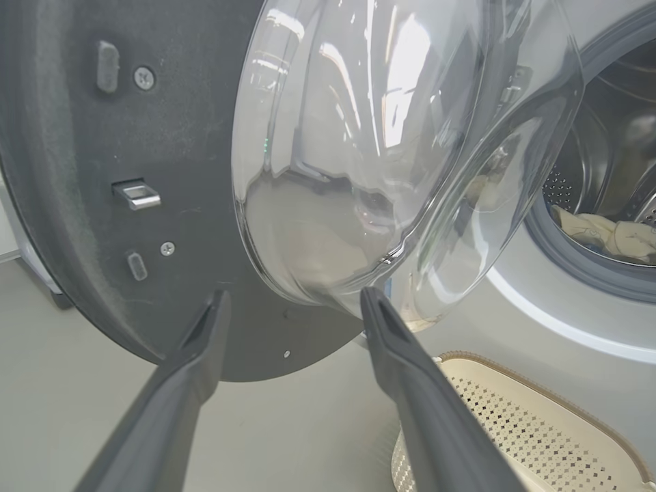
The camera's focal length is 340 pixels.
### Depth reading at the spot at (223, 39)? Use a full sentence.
The depth of the spot at (223, 39) is 10.2cm.

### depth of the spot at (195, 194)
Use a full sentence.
Seen from the camera, the spot at (195, 194) lies at a depth of 11.9cm.

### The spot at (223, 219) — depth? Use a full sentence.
Seen from the camera, the spot at (223, 219) lies at a depth of 13.3cm.

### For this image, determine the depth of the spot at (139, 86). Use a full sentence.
The scene depth at the spot at (139, 86) is 9.1cm.

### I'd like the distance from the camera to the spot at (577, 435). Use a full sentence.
The distance between the lens and the spot at (577, 435) is 45.9cm.

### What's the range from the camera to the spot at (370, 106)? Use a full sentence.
The distance from the camera to the spot at (370, 106) comes out to 14.0cm.

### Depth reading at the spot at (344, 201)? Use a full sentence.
Looking through the camera, the spot at (344, 201) is about 14.7cm away.

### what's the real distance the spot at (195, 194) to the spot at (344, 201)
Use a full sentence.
distance from the spot at (195, 194) to the spot at (344, 201) is roughly 6.2cm

